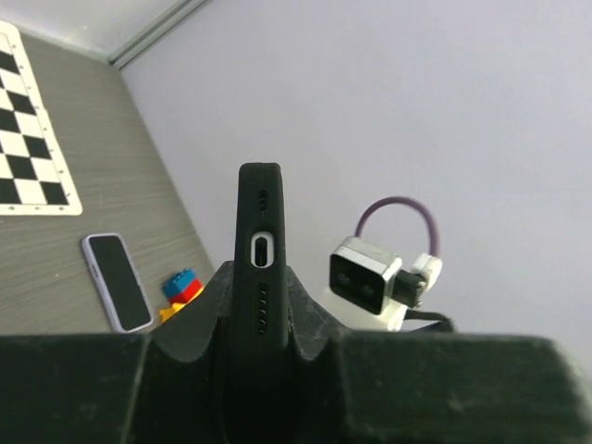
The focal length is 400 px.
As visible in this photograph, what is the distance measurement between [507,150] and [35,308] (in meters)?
0.763

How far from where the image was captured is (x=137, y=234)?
2.180 feet

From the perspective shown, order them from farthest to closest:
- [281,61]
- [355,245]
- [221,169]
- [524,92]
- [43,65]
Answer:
[221,169] > [281,61] > [524,92] > [43,65] > [355,245]

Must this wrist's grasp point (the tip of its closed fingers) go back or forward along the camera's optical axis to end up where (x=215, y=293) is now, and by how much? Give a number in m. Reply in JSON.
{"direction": "back", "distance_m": 0.042}

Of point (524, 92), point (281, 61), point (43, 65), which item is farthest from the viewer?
point (281, 61)

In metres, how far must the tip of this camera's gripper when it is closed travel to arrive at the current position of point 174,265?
0.614

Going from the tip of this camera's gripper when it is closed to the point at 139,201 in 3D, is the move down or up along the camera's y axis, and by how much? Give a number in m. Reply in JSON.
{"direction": "up", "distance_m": 0.057}

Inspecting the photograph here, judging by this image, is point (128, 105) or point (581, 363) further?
point (128, 105)

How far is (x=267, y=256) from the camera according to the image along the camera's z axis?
9.9 cm

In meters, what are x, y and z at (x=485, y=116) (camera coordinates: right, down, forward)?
(0.329, -0.185, 0.727)

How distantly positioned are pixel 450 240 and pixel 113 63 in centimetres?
79.8

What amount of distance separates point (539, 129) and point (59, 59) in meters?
0.848

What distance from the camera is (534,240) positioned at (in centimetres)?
73.1

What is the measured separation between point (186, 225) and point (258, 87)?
0.321m

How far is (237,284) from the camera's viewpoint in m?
0.091

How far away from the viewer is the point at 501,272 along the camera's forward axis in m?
0.748

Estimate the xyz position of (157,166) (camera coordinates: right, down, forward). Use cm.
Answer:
(-29.4, -11.7, 82.4)

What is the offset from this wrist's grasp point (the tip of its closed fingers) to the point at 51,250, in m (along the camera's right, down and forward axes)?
(-0.303, 0.018, 0.344)

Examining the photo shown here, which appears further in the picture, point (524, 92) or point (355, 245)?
point (524, 92)

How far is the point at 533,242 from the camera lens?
28.81 inches

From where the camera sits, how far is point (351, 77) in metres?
0.770

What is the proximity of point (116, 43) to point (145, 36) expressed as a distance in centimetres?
6.5

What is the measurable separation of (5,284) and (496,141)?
0.772m

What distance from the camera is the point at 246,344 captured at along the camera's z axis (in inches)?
3.22

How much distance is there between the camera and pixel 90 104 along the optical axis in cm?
70.4

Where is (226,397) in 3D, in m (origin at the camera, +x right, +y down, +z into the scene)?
(-0.014, 0.035, 0.078)

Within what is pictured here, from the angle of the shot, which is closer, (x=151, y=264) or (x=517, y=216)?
(x=151, y=264)
